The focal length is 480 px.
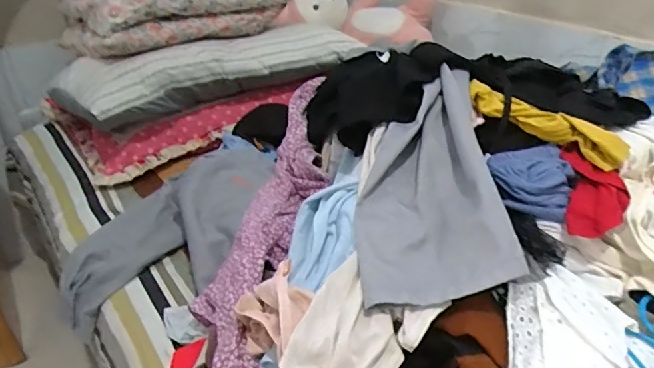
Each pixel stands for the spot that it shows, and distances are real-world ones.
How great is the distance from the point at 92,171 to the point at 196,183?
1.227ft

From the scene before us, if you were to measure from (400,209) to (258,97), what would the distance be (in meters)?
0.63

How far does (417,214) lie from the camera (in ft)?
1.91

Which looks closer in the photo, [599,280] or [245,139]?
[599,280]

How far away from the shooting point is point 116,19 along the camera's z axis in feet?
2.84

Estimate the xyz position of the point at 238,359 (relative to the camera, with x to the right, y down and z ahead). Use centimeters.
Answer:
(-9.7, 19.2, 52.6)

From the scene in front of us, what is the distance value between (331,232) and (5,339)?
34.54 inches

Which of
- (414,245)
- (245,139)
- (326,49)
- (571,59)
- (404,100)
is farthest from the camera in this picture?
(571,59)

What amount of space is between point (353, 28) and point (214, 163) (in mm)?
776

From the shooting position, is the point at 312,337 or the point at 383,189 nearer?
the point at 312,337

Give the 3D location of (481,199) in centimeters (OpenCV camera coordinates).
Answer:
(17.1, 1.7, 53.0)

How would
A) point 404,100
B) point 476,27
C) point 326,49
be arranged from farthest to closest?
point 476,27
point 326,49
point 404,100

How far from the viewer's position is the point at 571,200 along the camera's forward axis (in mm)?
582

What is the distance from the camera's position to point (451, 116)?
2.028 ft

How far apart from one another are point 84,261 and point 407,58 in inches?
24.82

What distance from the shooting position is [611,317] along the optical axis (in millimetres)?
514

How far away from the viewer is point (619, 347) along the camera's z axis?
49.9 centimetres

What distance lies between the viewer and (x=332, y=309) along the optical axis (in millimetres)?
510

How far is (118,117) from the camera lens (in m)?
0.90

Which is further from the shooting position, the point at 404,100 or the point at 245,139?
the point at 245,139

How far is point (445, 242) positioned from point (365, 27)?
0.97m

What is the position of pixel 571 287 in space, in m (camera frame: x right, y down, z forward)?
(0.272, 0.116, 0.536)

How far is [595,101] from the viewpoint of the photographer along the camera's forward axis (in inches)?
26.33
